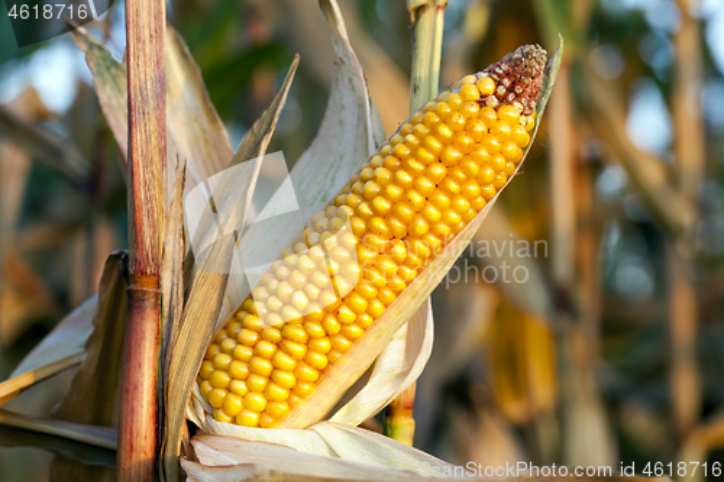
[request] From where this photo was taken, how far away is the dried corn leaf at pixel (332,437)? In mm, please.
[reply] 233 mm
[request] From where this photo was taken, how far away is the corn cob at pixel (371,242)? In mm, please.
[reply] 242 mm
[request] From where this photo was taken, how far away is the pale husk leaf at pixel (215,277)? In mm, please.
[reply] 223 mm
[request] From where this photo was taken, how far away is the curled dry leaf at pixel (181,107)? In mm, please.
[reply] 287 mm
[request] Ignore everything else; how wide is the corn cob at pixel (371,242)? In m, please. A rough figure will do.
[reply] 0.04 m
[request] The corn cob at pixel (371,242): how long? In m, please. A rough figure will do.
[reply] 0.18 m
